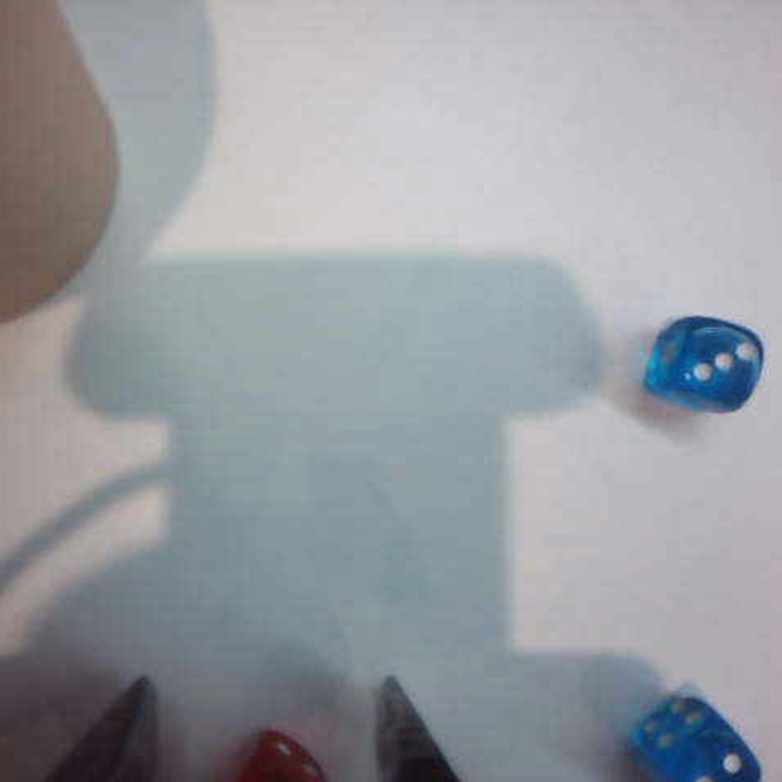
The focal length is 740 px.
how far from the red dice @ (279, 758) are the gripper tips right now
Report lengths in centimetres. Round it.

2 centimetres

